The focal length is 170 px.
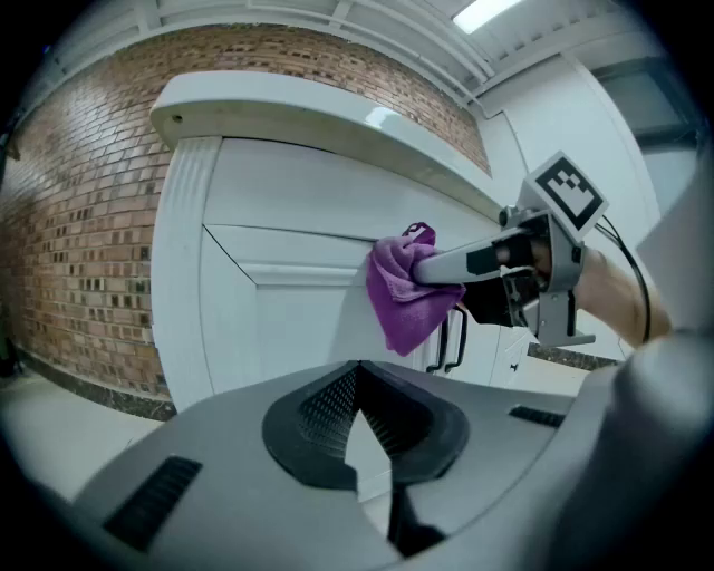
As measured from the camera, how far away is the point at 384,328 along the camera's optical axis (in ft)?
0.475

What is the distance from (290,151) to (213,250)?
0.381 feet

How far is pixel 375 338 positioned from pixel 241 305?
5.48 inches

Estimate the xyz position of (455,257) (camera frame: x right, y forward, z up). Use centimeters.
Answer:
(8.0, 12.7, 2.0)

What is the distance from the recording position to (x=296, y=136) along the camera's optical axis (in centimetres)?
12.4

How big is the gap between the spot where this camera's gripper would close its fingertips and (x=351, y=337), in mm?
64

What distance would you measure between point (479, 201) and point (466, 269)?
20.2cm

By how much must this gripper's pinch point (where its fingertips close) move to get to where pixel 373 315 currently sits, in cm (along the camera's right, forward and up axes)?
(0.8, 7.2, 1.6)

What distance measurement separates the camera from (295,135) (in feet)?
0.403

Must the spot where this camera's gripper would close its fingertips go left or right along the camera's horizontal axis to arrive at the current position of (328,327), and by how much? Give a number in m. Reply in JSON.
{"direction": "left", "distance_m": 0.037}

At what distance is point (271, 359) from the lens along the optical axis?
138 mm

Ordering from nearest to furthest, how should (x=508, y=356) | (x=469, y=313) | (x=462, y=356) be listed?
1. (x=462, y=356)
2. (x=469, y=313)
3. (x=508, y=356)

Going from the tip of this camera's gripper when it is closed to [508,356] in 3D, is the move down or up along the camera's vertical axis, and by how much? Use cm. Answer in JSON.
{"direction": "down", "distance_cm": 16.3}

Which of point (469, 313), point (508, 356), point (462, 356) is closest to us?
point (462, 356)

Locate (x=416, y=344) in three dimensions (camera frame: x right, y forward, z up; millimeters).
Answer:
(52, 140, -56)

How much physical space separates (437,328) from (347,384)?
0.181 metres

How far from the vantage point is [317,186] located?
0.483ft

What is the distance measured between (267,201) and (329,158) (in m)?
0.078

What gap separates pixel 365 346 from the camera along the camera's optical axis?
179 millimetres

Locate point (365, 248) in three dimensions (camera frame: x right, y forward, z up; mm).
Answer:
(7, 172, 34)

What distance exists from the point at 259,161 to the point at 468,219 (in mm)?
308

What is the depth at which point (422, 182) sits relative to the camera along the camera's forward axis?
0.200m

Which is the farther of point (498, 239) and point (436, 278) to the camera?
point (436, 278)

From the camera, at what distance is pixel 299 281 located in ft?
0.480

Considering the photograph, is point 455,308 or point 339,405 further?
point 455,308

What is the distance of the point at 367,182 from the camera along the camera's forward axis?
16.9 centimetres

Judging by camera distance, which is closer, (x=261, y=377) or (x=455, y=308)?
(x=261, y=377)
